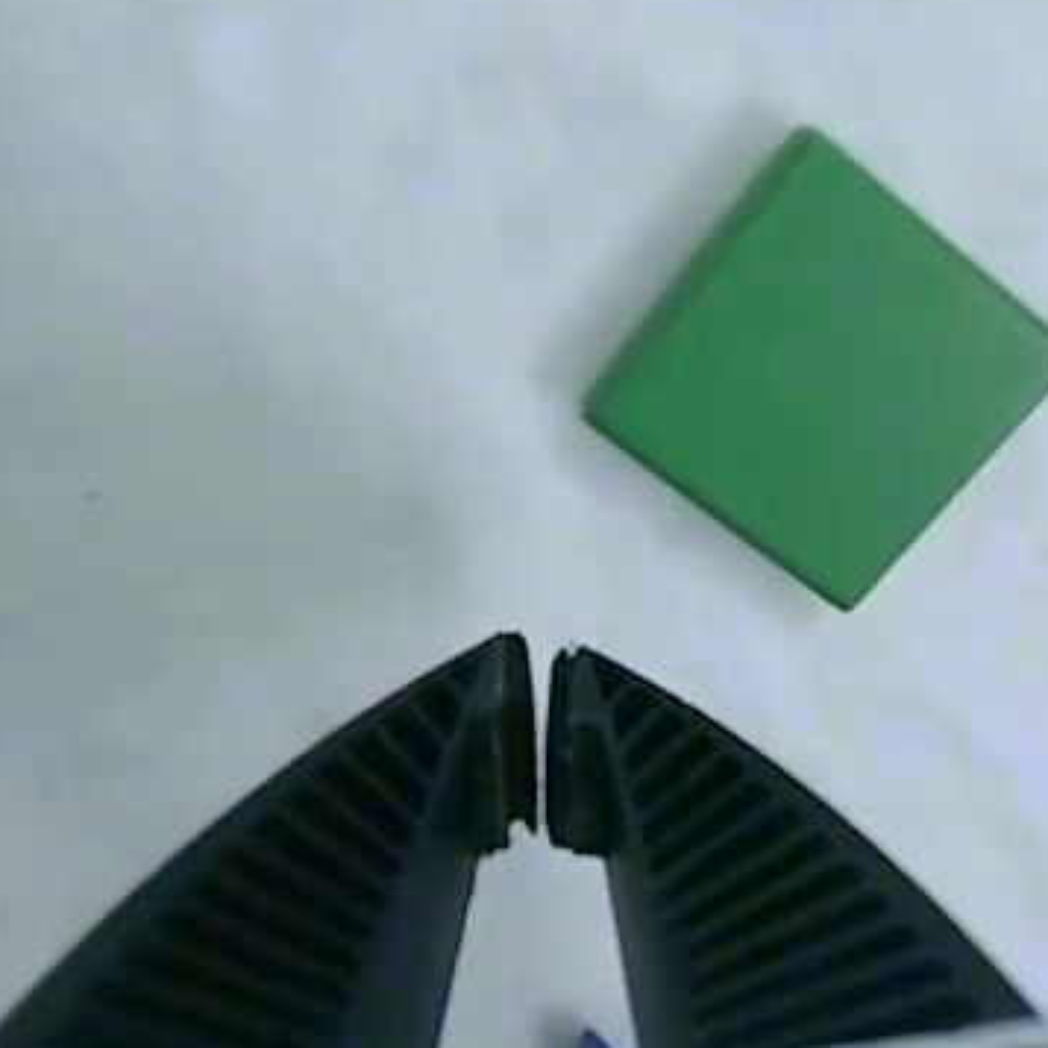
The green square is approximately 4 centimeters in width.
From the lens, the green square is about 13 centimeters away.
